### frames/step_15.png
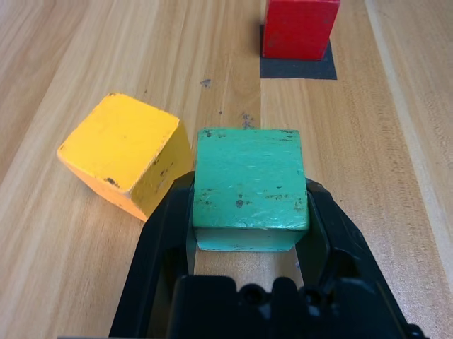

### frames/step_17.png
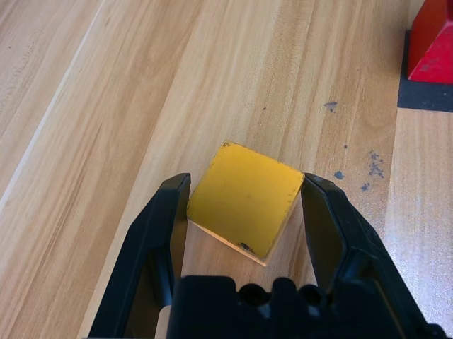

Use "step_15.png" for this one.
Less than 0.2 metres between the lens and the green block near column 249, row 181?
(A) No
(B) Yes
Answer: B
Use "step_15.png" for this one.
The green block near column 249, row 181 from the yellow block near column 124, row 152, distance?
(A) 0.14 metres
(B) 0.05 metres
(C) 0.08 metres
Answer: B
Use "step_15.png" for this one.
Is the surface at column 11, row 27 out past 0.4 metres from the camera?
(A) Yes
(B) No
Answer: B
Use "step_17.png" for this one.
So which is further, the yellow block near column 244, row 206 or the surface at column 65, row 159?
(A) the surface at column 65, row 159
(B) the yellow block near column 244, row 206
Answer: A
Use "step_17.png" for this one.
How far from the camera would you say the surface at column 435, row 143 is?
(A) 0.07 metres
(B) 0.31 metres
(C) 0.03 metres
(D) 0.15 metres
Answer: D
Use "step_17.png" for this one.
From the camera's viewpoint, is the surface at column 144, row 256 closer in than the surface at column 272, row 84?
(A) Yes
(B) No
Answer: A
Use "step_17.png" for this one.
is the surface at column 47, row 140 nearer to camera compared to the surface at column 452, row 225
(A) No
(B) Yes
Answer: A
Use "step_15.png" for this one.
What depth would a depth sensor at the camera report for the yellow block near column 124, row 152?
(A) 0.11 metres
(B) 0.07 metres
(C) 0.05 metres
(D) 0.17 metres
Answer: A
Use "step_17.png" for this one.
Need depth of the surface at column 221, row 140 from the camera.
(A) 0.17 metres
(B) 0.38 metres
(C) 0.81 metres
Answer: A
